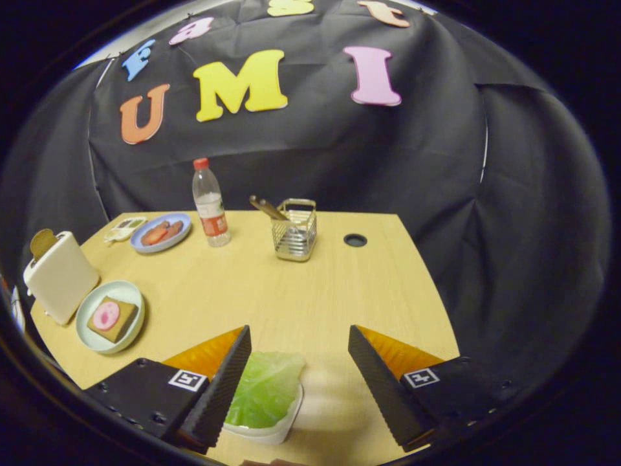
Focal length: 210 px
Query: Measure how far the surface at (290, 227) and the surface at (237, 109) are from each other.
Result: 21 inches
Query: Quick one: depth of the surface at (319, 135)?
Result: 24 inches
Query: For the log: distance between the surface at (413, 113) and the surface at (234, 147)?
Result: 25 inches
Query: Who's farther from the camera here, the surface at (290, 227) or the surface at (237, 109)?
Result: the surface at (237, 109)
Query: How far into the scene is the surface at (413, 113), counting from the camera?
Result: 20 inches
Query: How far does the surface at (234, 147) lie from the point of view of this shot?
Result: 25 inches
Query: Looking from the camera, how much further away is the surface at (266, 290) than the surface at (202, 380)?
Result: 11 inches
